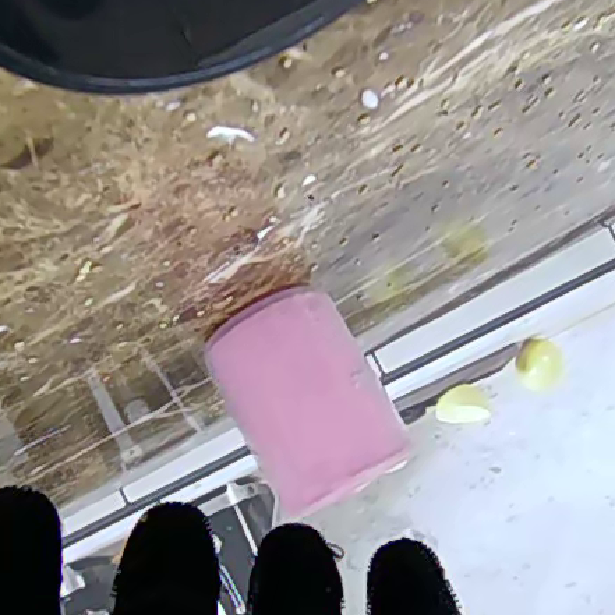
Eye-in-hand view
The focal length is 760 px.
the pink container at 307,400 est. width ... 0.055 meters
the pink container at 307,400 length ... 0.080 meters
depth reading for the pink container at 307,400 ... 0.285 meters
